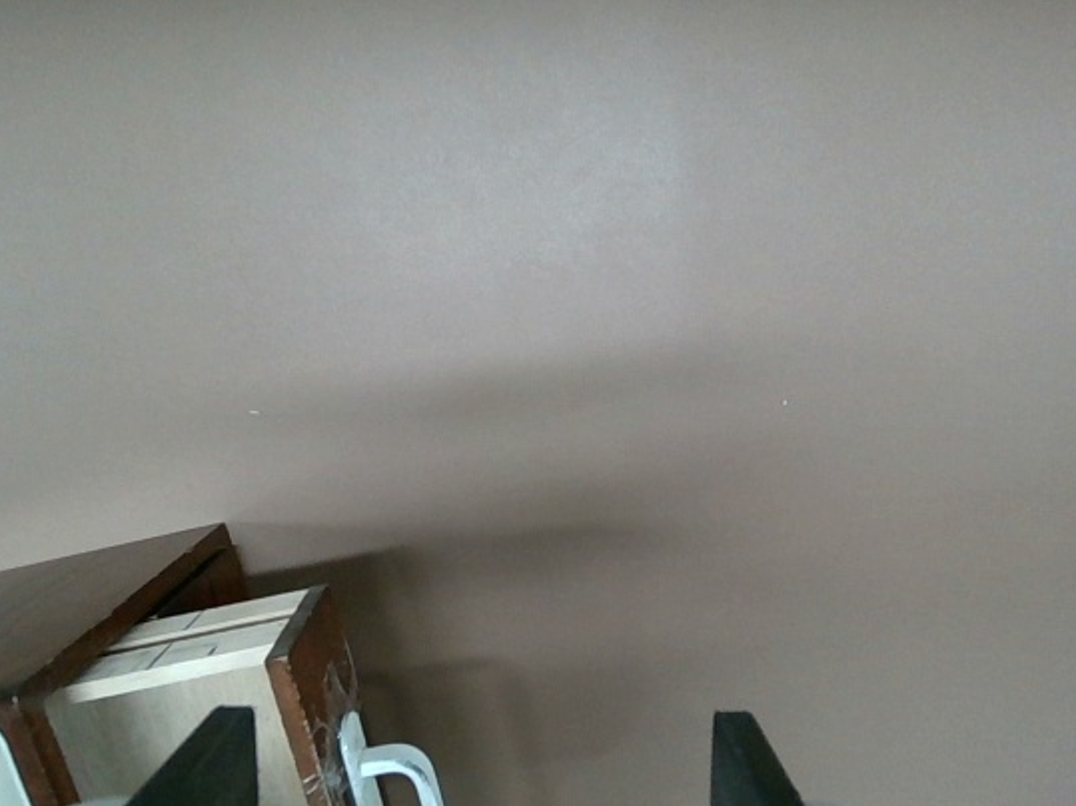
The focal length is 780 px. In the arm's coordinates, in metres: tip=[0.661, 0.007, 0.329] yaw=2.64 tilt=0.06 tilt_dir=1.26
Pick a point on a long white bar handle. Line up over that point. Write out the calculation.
Long white bar handle: pixel (366, 763)
Where the gripper would land: (506, 401)
Error right in the image ≈ -0.067 m
Error up in the image ≈ -0.145 m
Image right, in the arm's axes = (cos(yaw), sin(yaw)) = (cos(2.64), sin(2.64)) = (-0.877, 0.481)
Image up, in the arm's axes = (-sin(yaw), cos(yaw)) = (-0.481, -0.877)
Move = error right * image right + error up * image up = -0.067 * (-0.877, 0.481) + (-0.145) * (-0.481, -0.877) = (0.129, 0.095) m
Goal = tip + move = (0.661, 0.007) + (0.129, 0.095) = (0.790, 0.102) m
Distance to move = sqrt(0.129^2 + 0.095^2) = 0.160 m
Already lined up (within 0.02 m)? 0.160 >= 0.02, so no
